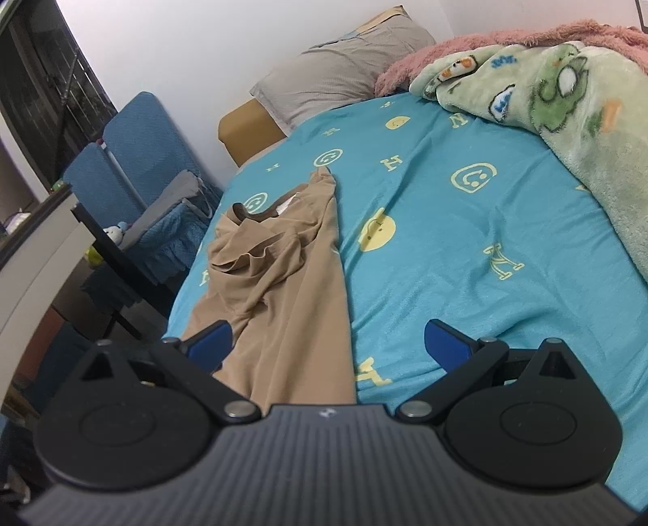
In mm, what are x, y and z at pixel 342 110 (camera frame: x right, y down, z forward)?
(44, -454, 885)

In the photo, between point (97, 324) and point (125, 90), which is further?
point (97, 324)

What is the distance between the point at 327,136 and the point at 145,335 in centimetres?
136.7

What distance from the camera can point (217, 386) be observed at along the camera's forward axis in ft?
0.217

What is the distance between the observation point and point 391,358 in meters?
0.257

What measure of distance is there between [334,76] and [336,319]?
0.905 m

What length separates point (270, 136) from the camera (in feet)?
3.559

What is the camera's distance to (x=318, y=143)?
799 mm

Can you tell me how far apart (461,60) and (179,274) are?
1.258m

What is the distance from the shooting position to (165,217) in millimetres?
1009

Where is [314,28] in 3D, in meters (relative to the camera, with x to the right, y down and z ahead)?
(-0.058, -0.898, 0.956)

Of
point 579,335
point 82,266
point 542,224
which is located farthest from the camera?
point 82,266

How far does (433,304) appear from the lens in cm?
27.9

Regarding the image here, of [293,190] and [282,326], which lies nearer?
[282,326]

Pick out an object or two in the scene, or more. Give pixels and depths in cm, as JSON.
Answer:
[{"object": "grey pillow", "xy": [344, 68], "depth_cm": 89.7}, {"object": "dark table", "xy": [97, 242], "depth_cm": 75.2}, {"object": "shirt", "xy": [291, 283], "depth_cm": 37.1}, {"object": "sheet", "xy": [465, 242], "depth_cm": 32.0}, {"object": "green printed blanket", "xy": [567, 105], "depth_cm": 28.5}, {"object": "pink fleece", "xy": [439, 52], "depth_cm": 61.9}]

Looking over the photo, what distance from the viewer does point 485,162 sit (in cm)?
41.1

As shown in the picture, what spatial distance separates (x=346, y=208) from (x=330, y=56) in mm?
744

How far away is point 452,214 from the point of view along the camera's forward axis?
36.5 cm
